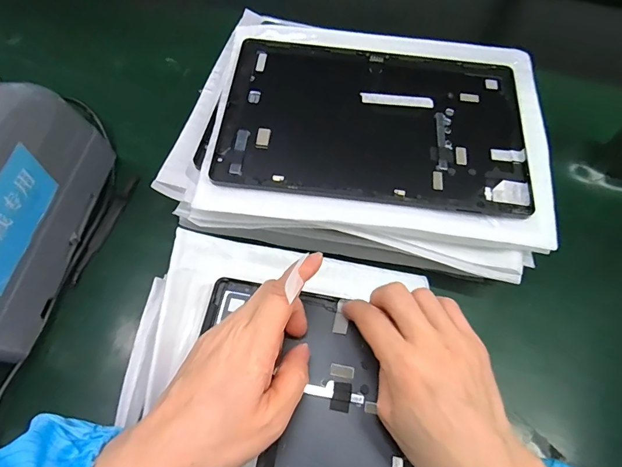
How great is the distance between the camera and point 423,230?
0.977 feet

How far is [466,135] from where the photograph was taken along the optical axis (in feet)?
1.10

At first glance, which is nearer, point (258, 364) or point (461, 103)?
point (258, 364)

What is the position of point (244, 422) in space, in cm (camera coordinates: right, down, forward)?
(-3.6, 10.1, 21.5)

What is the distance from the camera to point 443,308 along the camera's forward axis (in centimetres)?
25.9

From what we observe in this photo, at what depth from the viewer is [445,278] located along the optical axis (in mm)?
345

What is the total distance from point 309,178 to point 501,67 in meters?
0.21

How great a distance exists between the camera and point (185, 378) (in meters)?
0.23

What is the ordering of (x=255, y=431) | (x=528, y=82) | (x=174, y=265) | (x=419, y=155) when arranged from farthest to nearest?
1. (x=528, y=82)
2. (x=419, y=155)
3. (x=174, y=265)
4. (x=255, y=431)

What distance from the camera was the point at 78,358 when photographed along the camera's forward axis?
325 mm

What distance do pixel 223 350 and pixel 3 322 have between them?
0.526 feet

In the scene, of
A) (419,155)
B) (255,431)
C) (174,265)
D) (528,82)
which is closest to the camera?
(255,431)

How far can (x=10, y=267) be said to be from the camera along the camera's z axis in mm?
268

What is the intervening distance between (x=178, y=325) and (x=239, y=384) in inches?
3.42

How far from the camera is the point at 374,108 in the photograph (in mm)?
345

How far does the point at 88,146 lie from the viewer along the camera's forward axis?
33.7cm

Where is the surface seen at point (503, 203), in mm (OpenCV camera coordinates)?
(147, -23, 308)

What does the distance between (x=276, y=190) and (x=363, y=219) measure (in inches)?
2.75

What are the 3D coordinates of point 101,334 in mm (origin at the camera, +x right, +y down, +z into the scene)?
(-176, 85, 339)

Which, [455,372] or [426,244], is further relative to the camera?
[426,244]

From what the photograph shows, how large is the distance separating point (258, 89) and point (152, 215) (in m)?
0.15

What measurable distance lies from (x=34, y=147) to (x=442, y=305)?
297 mm

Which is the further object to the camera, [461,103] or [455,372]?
[461,103]
